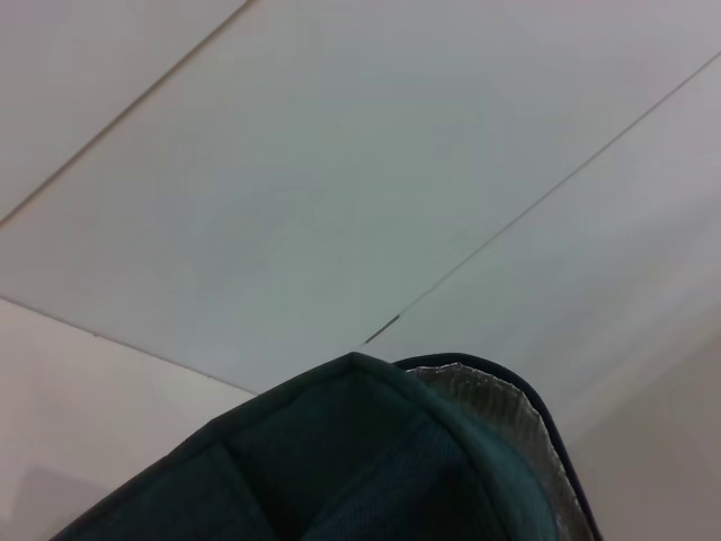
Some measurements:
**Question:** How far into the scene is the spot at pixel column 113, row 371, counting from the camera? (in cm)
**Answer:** 45.4 cm

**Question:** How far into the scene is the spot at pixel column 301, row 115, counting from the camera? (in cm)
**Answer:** 41.8 cm

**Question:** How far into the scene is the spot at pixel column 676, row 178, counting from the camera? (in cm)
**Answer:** 80.1 cm

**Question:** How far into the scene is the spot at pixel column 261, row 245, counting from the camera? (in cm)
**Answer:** 48.8 cm

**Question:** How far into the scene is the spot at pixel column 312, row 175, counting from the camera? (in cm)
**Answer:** 46.2 cm

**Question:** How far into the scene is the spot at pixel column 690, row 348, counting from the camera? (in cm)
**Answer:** 159.6 cm

